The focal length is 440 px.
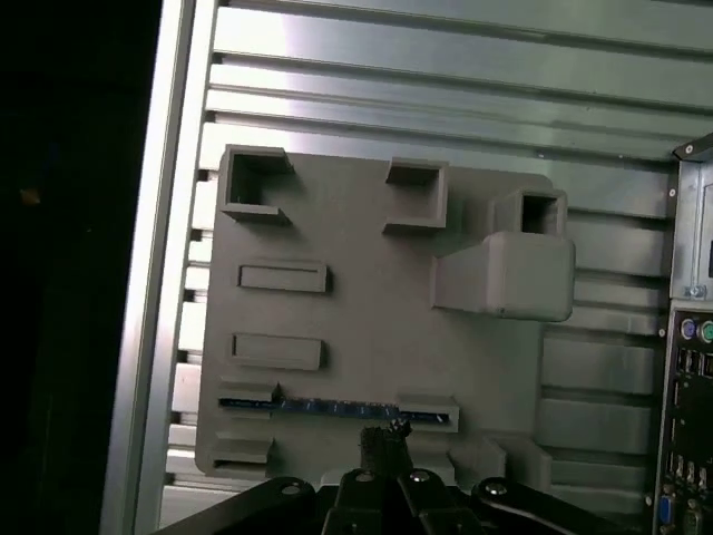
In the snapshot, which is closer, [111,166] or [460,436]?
[460,436]

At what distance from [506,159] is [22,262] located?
1.187 metres

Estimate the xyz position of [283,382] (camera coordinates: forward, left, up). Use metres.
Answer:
(0.279, 0.045, -0.069)

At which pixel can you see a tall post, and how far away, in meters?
[507, 273], 0.145 meters

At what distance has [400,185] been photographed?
0.926 feet

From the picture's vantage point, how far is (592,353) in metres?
0.291

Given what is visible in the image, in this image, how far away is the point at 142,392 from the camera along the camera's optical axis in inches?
11.21

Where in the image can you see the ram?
[335, 407]

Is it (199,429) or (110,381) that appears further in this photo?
(110,381)

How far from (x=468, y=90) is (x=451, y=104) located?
0.015 meters

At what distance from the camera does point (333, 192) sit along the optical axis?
28.3cm

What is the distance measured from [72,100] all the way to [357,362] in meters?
1.158

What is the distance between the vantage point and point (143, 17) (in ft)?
3.548

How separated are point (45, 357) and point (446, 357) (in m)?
1.116

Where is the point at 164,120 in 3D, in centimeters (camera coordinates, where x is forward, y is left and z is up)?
(28.9, 12.6, 10.0)

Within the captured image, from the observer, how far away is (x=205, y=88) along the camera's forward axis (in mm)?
291

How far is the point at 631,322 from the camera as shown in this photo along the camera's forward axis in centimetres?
29.2

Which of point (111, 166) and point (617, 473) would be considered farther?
point (111, 166)

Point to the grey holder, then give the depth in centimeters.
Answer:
(368, 280), 28.1 centimeters

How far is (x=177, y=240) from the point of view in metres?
0.287
